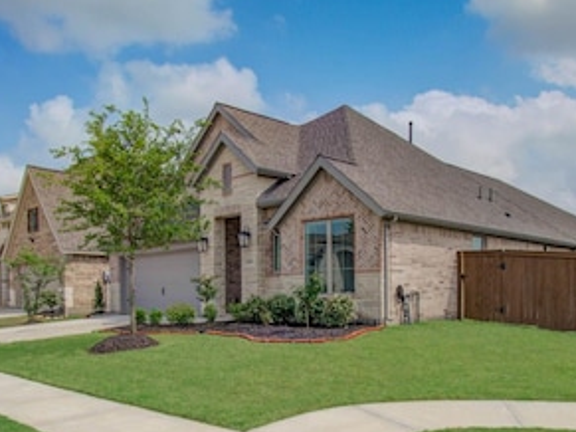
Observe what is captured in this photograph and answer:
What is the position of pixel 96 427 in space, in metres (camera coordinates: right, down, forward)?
(-2.20, 2.43, 6.23)

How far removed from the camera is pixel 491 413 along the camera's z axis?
6572 millimetres

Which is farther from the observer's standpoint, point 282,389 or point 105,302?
point 105,302

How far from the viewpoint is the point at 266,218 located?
18.4m

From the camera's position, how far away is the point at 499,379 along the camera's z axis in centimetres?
838

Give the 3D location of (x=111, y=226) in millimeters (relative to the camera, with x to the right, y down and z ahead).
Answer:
(-4154, 293, 13253)

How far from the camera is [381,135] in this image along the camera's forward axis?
2134cm

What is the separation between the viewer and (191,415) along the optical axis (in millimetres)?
6593

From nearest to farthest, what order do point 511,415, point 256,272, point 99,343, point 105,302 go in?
1. point 511,415
2. point 99,343
3. point 256,272
4. point 105,302

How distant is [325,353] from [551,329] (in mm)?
7488

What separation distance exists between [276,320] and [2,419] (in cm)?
1002

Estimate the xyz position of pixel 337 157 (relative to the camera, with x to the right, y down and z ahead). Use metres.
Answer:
(1.58, -1.81, 18.20)

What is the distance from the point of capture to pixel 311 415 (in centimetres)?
658

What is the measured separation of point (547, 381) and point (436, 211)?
887 centimetres

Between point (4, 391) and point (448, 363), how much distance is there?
23.9ft

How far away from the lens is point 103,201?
12469 millimetres

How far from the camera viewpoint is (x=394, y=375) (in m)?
8.74

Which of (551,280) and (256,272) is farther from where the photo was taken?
(256,272)

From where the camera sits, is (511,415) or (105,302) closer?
(511,415)

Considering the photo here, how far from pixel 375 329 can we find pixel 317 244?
3444 mm

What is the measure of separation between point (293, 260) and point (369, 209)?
313 centimetres

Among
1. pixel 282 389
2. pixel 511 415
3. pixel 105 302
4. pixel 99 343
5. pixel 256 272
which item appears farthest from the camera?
pixel 105 302

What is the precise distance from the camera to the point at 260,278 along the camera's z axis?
17.9m
